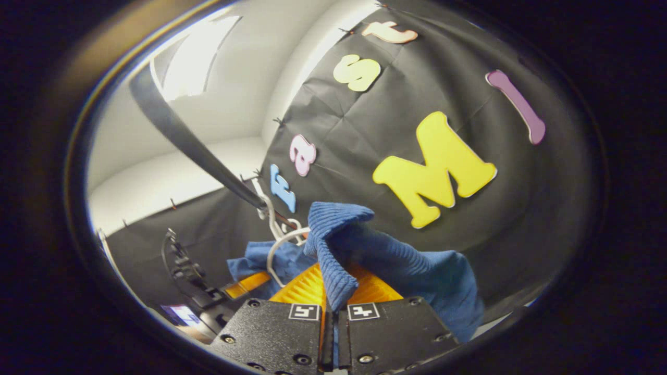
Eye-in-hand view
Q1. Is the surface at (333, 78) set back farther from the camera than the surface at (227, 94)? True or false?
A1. False

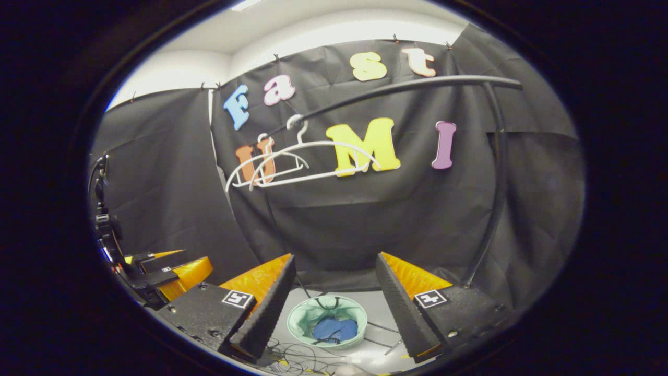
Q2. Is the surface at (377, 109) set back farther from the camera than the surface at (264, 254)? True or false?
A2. False

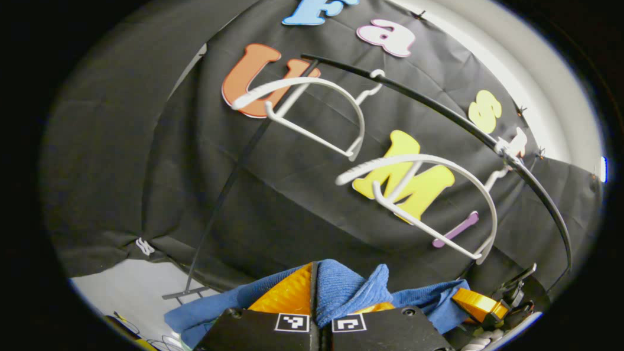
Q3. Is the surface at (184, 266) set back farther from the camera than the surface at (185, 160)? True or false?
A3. True

